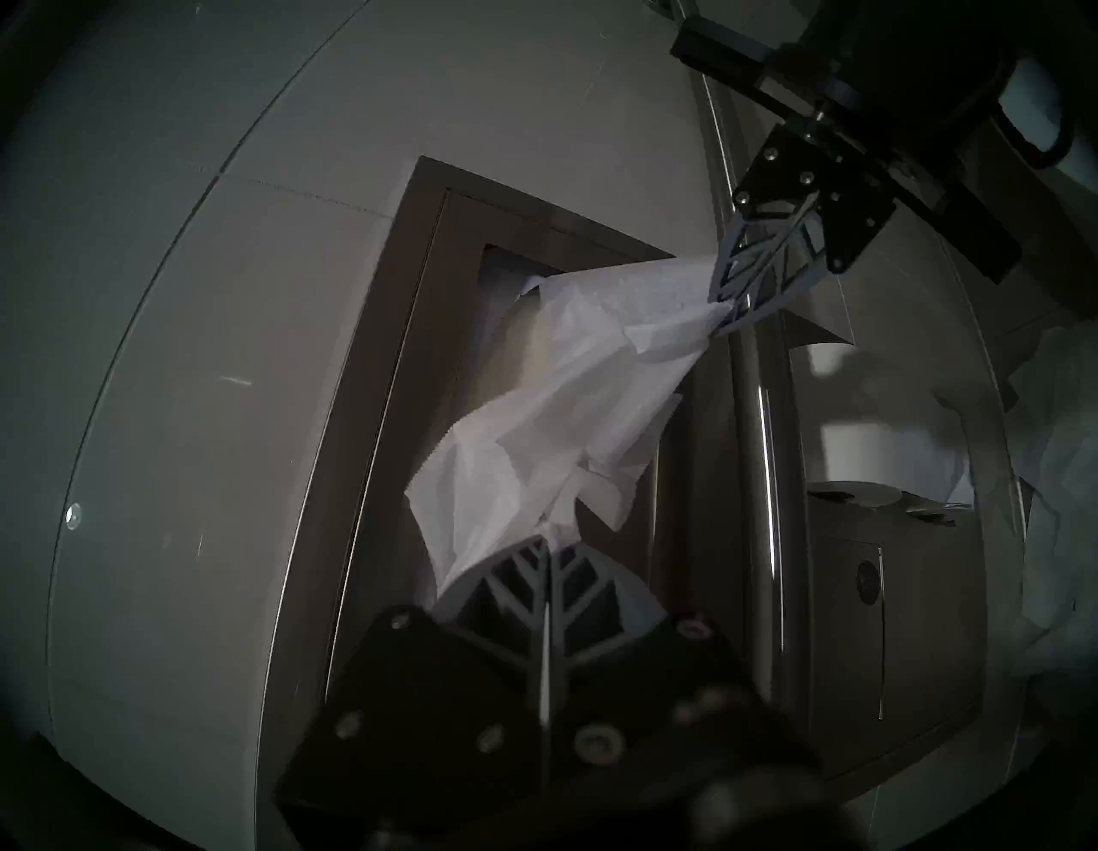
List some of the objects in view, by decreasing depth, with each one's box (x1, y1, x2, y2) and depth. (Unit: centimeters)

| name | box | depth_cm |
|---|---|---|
| white toilet paper roll | [790, 343, 971, 507] | 29.8 |
| metal grab bar | [688, 70, 811, 733] | 19.7 |

